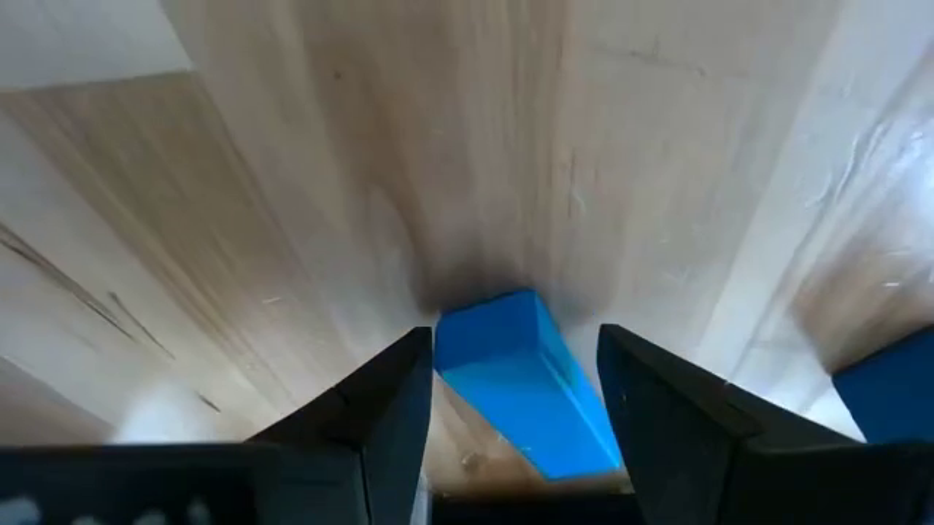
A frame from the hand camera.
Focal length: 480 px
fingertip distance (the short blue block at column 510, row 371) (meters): 0.011
